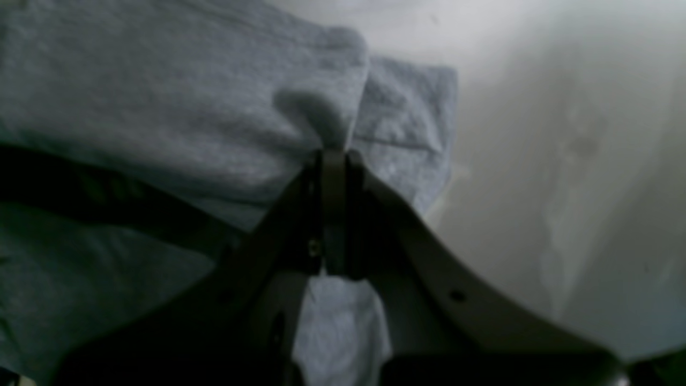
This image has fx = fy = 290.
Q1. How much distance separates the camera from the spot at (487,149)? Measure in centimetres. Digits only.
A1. 24.7

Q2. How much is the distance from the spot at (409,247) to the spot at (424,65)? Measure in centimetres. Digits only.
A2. 16.7

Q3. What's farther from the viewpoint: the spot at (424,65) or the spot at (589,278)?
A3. spot at (589,278)

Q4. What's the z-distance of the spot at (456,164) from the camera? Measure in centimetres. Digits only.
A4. 23.9

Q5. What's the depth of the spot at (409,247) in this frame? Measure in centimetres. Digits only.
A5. 7.0

